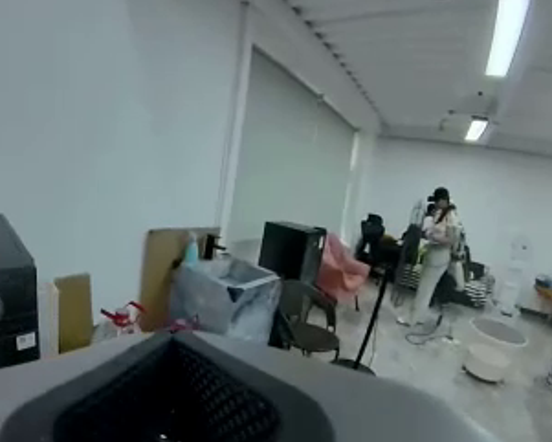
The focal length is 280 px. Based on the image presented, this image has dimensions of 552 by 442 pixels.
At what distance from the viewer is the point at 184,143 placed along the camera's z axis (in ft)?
5.452

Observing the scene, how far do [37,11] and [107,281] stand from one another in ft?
4.761

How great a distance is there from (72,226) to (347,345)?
9.317ft

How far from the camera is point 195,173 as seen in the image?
179.9cm

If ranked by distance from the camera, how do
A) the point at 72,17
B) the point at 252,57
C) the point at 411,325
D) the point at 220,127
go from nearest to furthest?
1. the point at 72,17
2. the point at 220,127
3. the point at 252,57
4. the point at 411,325

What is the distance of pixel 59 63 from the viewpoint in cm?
87.0

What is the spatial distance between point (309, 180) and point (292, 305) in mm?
1926

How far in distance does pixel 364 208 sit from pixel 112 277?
5.275 m

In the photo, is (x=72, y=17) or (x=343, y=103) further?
(x=343, y=103)

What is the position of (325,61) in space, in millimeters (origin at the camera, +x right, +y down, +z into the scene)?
(656, -1787, 3021)

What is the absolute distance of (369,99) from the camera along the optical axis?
460.1cm

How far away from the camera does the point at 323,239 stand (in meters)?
2.685

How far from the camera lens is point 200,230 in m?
1.876

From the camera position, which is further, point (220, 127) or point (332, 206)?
point (332, 206)

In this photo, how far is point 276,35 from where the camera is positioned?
2.359 m

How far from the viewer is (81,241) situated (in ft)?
3.814

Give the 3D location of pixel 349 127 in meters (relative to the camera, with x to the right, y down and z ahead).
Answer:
(1.365, -1.632, 5.025)

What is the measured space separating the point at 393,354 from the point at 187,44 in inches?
132.15

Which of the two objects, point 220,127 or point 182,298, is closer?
point 182,298

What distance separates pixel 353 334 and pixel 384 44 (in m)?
3.141

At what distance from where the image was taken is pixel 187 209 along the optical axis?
71.04 inches

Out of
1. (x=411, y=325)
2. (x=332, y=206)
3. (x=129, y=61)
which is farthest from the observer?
(x=332, y=206)

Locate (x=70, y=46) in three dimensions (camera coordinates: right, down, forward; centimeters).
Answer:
(-89.4, -82.8, 89.4)
